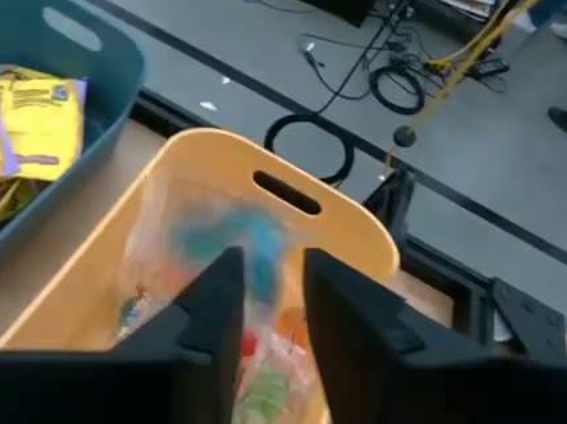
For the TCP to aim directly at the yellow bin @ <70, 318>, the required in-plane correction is 8.9 cm left and 7.4 cm down.
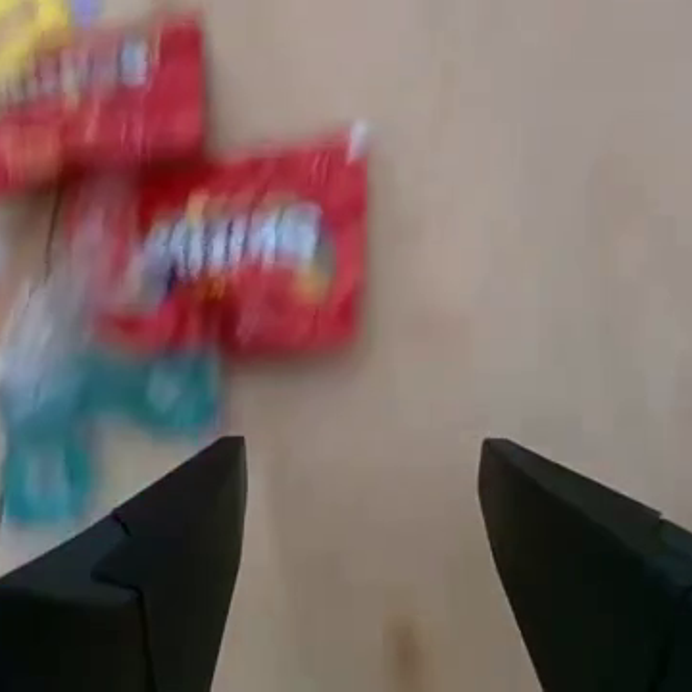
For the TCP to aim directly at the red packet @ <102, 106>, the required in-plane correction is 7.3 cm left and 5.9 cm up.
